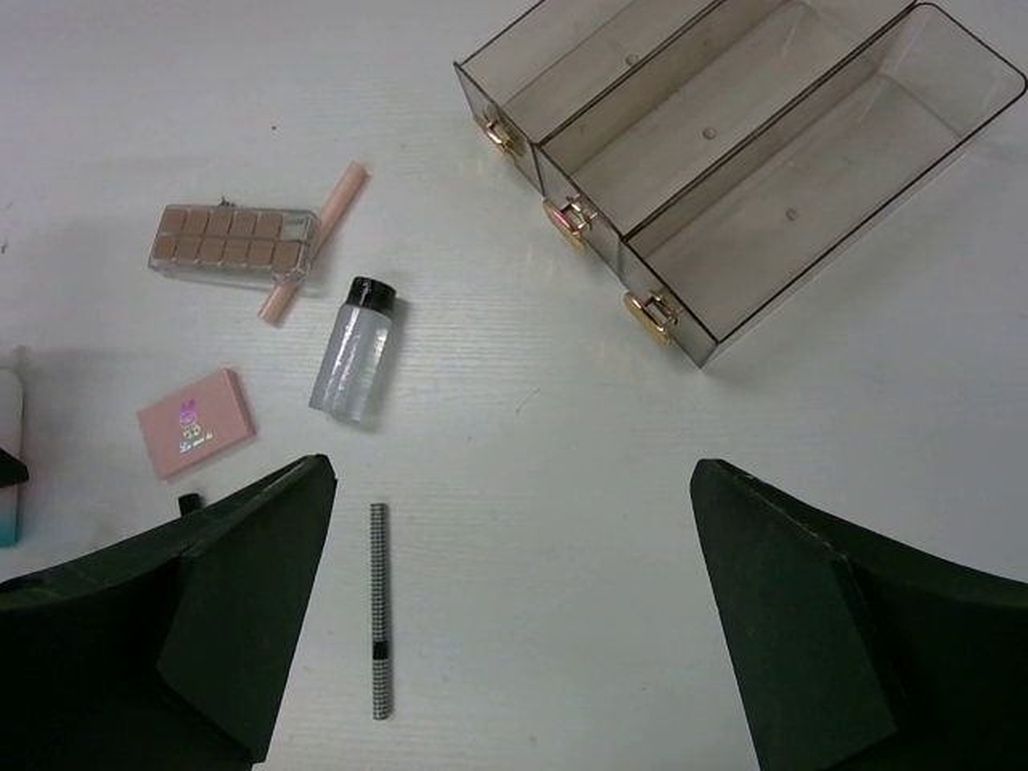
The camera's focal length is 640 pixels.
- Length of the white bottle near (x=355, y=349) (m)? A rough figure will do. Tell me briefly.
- My estimate is 0.09 meters.
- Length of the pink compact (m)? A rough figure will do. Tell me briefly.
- My estimate is 0.08 meters.
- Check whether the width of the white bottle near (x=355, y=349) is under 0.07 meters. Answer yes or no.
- yes
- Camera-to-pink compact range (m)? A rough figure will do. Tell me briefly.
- Approximately 0.43 meters.
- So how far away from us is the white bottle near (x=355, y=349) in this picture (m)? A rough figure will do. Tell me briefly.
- The depth is 0.40 meters.
